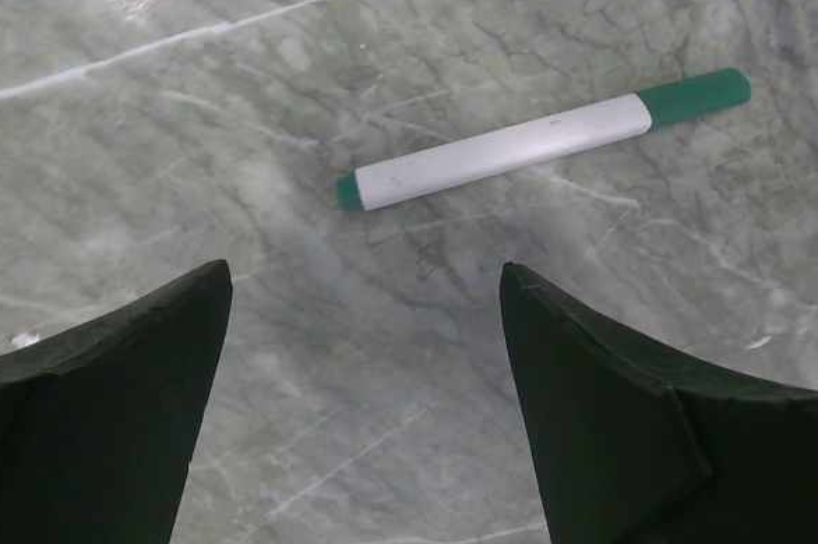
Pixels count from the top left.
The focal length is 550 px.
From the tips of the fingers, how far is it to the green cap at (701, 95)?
About 4.4 inches from the green cap at (701, 95).

